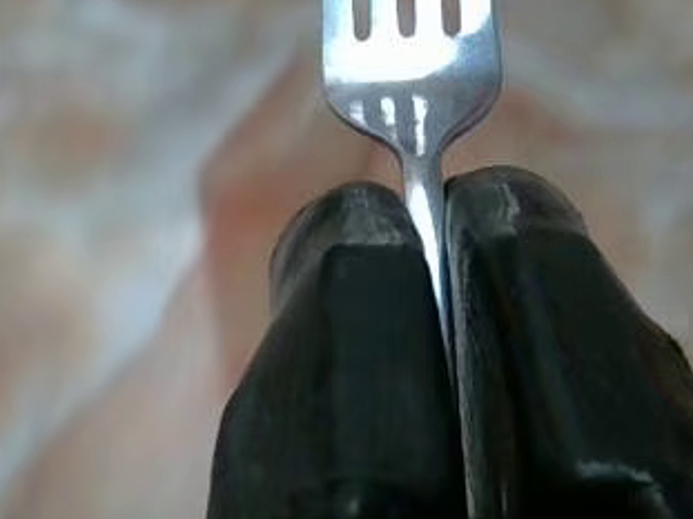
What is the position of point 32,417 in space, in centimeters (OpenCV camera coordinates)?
(-6.2, 3.1, 17.5)

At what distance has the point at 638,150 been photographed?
241 millimetres

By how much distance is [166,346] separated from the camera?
0.617 feet

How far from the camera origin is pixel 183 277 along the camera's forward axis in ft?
0.655

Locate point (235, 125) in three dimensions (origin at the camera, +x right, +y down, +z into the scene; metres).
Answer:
(-0.029, -0.035, 0.231)

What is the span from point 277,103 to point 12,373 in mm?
100

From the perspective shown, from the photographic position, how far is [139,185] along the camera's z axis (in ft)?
0.705

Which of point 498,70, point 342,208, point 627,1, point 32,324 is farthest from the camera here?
point 627,1

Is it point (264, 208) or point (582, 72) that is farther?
point (582, 72)

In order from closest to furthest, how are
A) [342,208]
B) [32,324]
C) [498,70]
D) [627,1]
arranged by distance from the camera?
[342,208] < [498,70] < [32,324] < [627,1]

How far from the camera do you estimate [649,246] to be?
22.1 centimetres

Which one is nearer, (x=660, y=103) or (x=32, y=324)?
(x=32, y=324)

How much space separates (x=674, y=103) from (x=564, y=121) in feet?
0.115

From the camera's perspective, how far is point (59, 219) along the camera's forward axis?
206 mm

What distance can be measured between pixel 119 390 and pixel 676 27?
0.665 feet

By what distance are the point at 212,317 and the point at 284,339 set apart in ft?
0.402

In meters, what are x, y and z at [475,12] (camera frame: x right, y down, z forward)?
(0.018, -0.035, 0.124)

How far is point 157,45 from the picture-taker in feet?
0.812

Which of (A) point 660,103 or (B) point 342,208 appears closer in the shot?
(B) point 342,208

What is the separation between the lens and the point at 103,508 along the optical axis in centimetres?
16.6

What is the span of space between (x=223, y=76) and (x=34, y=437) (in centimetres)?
11.3

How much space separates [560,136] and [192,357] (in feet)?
0.384

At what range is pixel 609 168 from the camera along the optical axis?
0.236m
